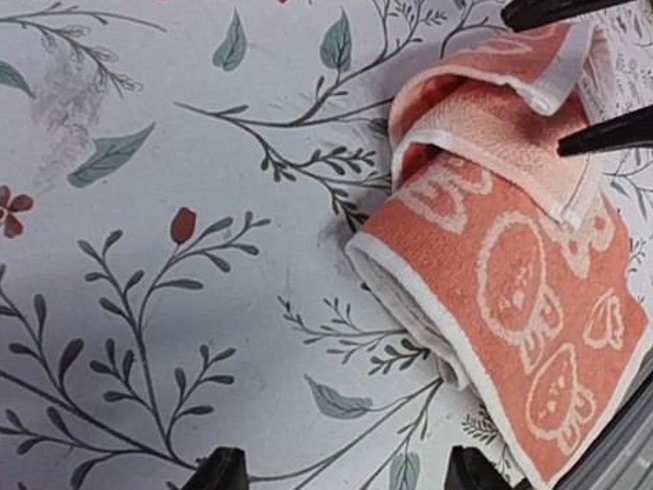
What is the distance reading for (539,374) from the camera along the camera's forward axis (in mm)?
191

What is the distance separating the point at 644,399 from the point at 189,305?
1.063 feet

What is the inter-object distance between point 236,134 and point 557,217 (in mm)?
135

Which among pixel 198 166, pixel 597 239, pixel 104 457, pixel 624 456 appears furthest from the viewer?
pixel 624 456

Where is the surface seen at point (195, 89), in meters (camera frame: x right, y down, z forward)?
(-0.044, -0.052, 0.147)

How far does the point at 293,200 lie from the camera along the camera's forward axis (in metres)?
0.16

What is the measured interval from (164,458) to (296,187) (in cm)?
9.8

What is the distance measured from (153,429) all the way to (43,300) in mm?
49

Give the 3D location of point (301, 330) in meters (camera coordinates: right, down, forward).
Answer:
(-0.008, 0.028, 0.154)

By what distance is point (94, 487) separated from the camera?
11.4cm

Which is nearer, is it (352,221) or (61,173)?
(61,173)

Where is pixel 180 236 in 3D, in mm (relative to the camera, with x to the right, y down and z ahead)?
(-45, -2, 139)

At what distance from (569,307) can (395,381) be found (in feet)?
0.29

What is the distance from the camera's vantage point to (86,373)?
4.71 inches

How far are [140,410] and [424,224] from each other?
107 mm

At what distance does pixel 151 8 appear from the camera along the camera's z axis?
5.59 inches

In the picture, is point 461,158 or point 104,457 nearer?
point 104,457

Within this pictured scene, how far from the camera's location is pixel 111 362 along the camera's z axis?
124 mm

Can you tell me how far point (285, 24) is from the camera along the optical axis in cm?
16.7

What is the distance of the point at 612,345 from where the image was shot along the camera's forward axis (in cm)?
23.3

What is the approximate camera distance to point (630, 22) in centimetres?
35.6

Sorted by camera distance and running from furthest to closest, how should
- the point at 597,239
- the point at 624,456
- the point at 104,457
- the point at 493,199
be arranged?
the point at 624,456, the point at 597,239, the point at 493,199, the point at 104,457

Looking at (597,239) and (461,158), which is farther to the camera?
(597,239)
